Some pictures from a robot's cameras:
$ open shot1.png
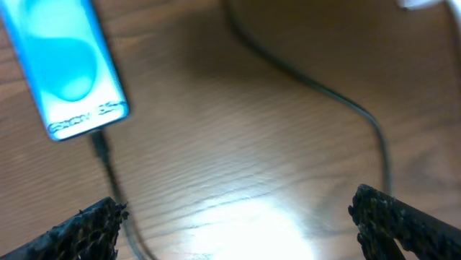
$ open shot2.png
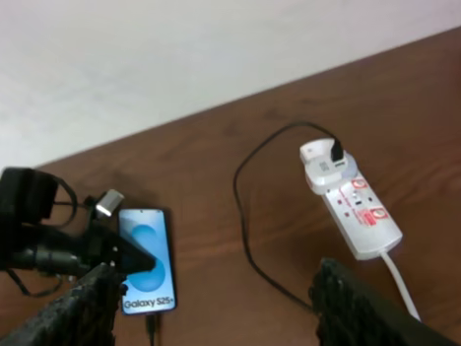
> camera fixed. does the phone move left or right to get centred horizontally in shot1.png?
right
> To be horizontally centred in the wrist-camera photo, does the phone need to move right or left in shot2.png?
right
